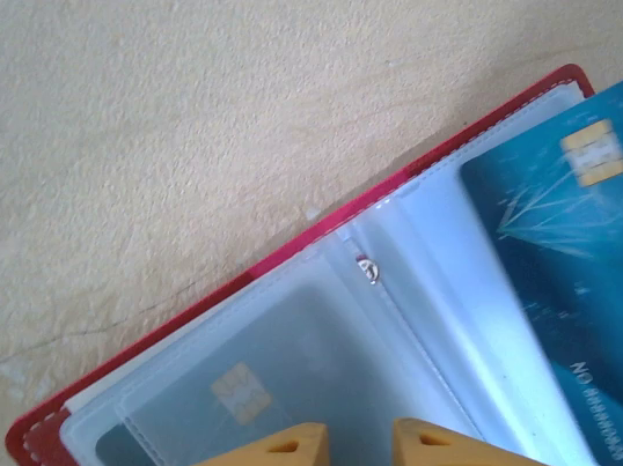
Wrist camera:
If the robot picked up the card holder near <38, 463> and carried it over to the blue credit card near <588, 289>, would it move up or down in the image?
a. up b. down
a
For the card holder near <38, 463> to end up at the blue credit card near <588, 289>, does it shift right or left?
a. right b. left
a
